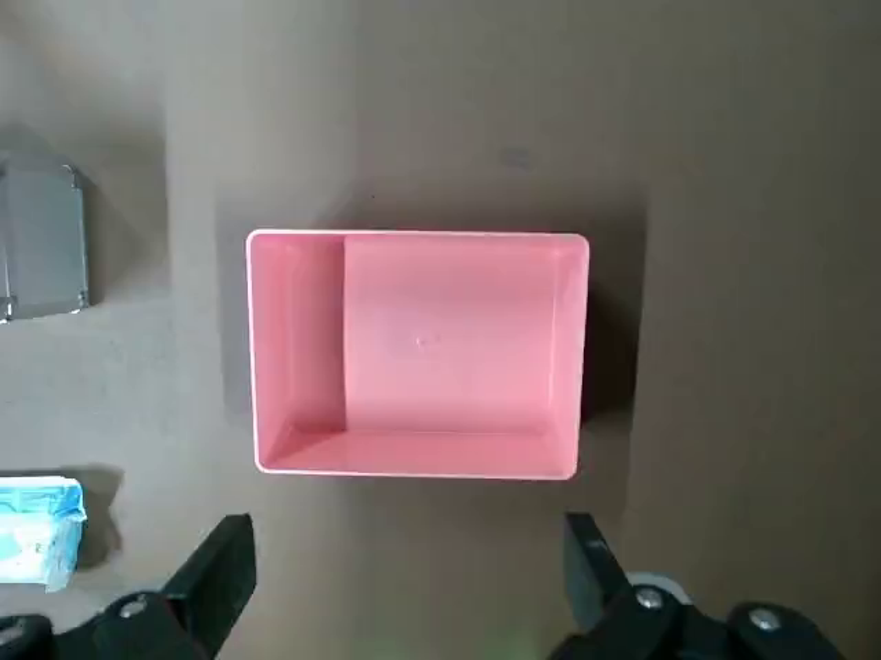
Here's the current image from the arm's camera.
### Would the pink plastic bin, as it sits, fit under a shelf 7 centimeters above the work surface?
no

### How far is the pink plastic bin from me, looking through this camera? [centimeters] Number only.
60.8

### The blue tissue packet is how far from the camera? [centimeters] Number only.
63.0

